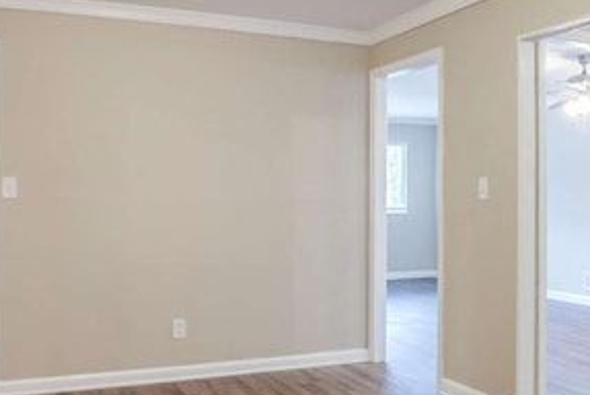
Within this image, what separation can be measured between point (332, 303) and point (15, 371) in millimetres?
2194

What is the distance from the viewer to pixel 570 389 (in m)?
4.44

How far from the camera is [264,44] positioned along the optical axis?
4.91 meters

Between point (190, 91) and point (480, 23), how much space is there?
1946 millimetres

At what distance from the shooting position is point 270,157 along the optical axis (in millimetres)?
4944

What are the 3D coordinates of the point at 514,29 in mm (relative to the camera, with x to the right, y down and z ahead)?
(1192, -907, 3715)

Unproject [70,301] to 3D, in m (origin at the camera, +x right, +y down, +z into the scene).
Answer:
(-1.42, 0.66, 4.40)

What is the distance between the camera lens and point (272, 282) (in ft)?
16.2

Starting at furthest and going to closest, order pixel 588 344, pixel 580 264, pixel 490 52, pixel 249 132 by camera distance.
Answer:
pixel 580 264 > pixel 588 344 > pixel 249 132 > pixel 490 52

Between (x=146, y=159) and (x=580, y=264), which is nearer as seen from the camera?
(x=146, y=159)

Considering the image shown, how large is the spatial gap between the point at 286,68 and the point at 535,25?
1932mm

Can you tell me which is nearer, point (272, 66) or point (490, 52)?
point (490, 52)

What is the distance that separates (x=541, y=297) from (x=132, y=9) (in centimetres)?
308

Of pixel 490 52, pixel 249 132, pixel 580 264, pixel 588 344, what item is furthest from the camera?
pixel 580 264

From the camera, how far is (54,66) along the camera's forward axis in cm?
437

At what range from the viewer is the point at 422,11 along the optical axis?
4491 mm

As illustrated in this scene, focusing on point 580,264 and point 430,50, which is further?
point 580,264

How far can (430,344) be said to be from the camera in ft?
19.0

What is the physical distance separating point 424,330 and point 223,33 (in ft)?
11.0

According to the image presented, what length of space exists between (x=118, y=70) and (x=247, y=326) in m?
1.95

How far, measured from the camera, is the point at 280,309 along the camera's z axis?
499 centimetres

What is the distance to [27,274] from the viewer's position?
4302 mm

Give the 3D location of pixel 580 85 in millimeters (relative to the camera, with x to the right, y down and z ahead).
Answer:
(2528, -991, 6069)
